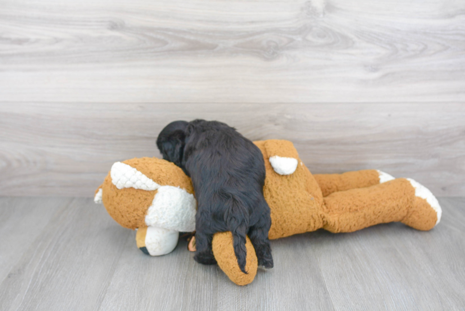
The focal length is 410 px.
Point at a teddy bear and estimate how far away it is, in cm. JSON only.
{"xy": [284, 194], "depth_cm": 72.3}
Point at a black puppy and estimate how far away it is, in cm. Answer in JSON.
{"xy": [222, 185], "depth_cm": 64.5}
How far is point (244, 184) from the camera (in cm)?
65.2
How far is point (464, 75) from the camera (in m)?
0.851
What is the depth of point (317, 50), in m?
0.828
